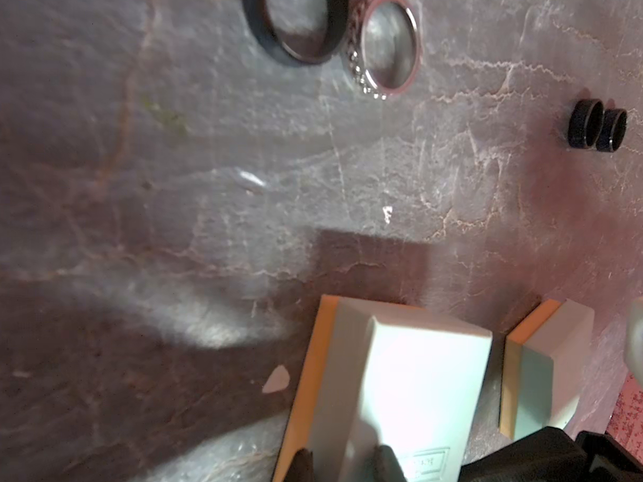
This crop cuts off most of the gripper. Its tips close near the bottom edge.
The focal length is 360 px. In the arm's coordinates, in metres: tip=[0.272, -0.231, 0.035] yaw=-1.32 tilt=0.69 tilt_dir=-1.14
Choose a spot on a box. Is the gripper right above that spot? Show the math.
Box: pixel (399, 377)
Where the gripper would land: (343, 465)
Gap right in the image ≈ 0.015 m
Gap up in the image ≈ 0.022 m
Image right, in the arm's axes = (cos(yaw), sin(yaw)) = (cos(-1.32), sin(-1.32)) = (0.248, -0.969)
Image up, in the arm's axes = (-sin(yaw), cos(yaw)) = (0.969, 0.248)
Move = gap right × image right + gap up × image up = 0.015 × (0.248, -0.969) + 0.022 × (0.969, 0.248) = (0.025, -0.009) m
New position = tip + move = (0.272, -0.231) + (0.025, -0.009) = (0.297, -0.240) m
Distance to move = √(0.025² + (-0.009)²) = 0.027 m
Lined up (within 0.02 m)? 0.027 ≥ 0.02, so no
